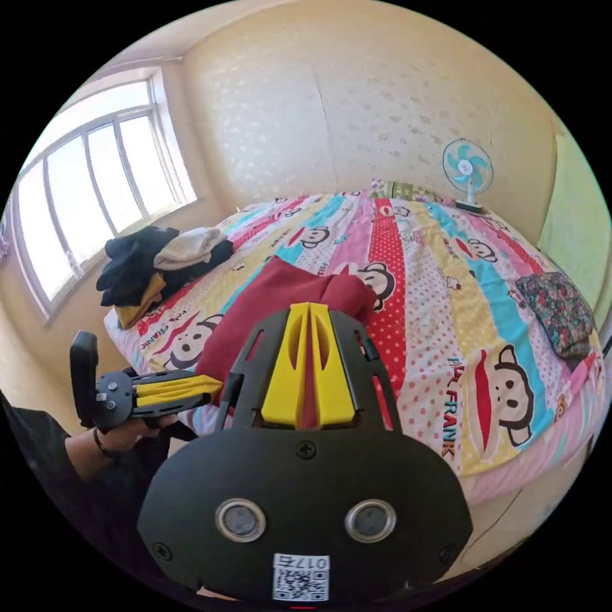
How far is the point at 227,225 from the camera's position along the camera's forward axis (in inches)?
46.00

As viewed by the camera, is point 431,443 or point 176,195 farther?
point 176,195

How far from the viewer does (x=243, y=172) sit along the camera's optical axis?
1.385 m

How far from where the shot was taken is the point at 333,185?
127.8cm

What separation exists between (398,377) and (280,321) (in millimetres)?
213

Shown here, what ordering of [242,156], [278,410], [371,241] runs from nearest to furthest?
[278,410] → [371,241] → [242,156]

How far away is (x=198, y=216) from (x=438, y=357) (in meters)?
2.061

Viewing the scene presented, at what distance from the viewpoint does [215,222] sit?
164.4 cm

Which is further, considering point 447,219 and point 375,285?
point 447,219

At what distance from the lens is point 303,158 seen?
3.859ft

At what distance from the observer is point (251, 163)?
130.3 cm

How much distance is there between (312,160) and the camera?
1.172 metres

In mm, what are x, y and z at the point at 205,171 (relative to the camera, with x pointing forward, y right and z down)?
(1361, -1064, -1495)

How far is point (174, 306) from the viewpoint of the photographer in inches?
19.32

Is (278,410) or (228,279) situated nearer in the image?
(278,410)

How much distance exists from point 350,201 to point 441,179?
31.17 inches

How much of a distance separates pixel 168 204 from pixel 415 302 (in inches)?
86.17

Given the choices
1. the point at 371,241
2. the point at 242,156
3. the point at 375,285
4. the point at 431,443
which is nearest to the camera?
the point at 431,443

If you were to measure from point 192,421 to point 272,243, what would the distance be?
0.644 m

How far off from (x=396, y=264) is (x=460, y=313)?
0.214 metres

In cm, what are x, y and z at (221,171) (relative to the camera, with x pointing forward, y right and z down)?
(140.8, -88.8, -148.4)

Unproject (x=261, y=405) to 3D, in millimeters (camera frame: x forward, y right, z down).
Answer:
(62, -17, 36)

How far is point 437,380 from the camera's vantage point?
0.199m
